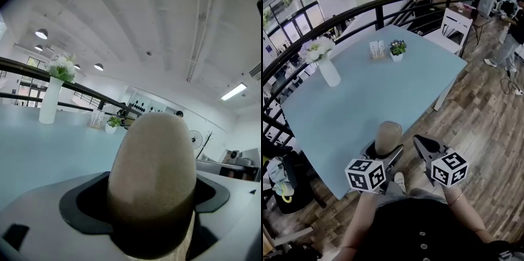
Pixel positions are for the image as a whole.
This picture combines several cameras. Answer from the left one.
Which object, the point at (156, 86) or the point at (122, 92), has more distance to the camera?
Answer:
The point at (122, 92)
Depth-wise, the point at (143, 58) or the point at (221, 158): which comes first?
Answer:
The point at (221, 158)
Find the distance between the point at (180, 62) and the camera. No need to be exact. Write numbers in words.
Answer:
Two hundred twenty-eight centimetres
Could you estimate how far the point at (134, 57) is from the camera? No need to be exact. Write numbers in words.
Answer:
Three hundred twenty-seven centimetres
